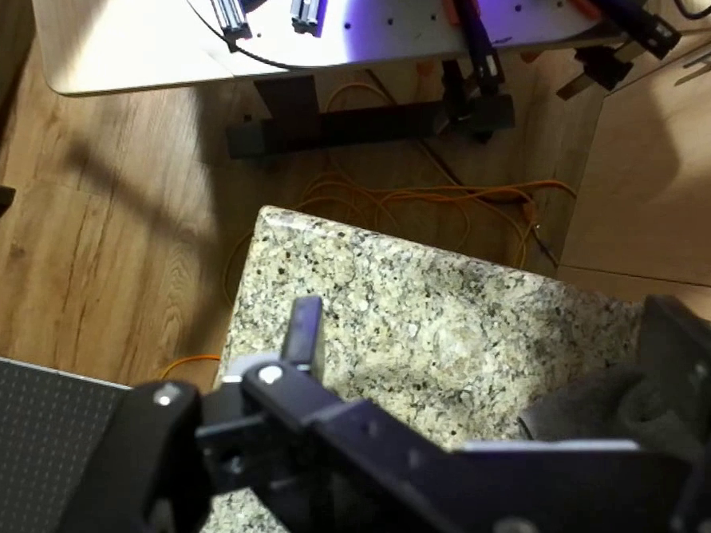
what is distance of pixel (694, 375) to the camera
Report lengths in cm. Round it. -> 13 centimeters
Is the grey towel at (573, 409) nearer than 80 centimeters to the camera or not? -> Yes
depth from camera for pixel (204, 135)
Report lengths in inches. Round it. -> 57 inches
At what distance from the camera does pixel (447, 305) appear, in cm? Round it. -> 59 centimeters
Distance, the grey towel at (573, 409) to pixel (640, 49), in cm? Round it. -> 36 centimeters
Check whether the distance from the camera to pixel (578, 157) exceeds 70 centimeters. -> Yes
